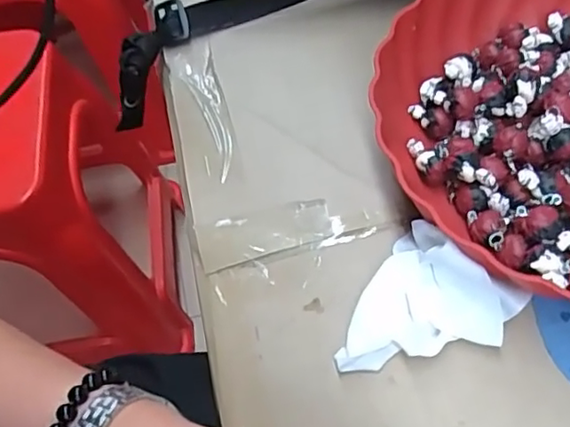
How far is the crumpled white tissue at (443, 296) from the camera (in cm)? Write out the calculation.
Edges: (439, 230), (342, 373)
Actual size: about 8.6 cm
Size in pixels = sqrt((439 - 342)^2 + (373 - 230)^2) = 173 px
Focal length: about 610 px
Distance = focal length * actual size / size in pixels = 610 * 8.6 / 173 = 30.3 cm
